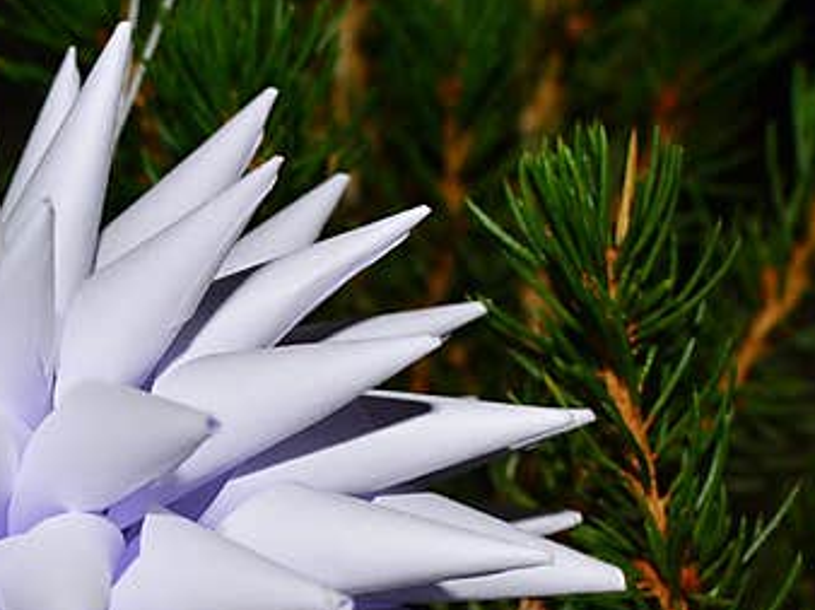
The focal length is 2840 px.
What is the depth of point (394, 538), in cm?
22.5
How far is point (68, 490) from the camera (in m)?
0.223
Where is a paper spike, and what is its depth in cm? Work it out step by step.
Position in the image: (399, 444)
Edges: (225, 488), (587, 411)
Size in the image = √((587 − 225)² + (488 − 411)²) = 370 px
True size ≈ 3.1 cm
Depth = focal length × true size / size in the image = 2840 × 3.1 / 370 = 23.8 cm
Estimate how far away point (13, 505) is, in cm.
22.6
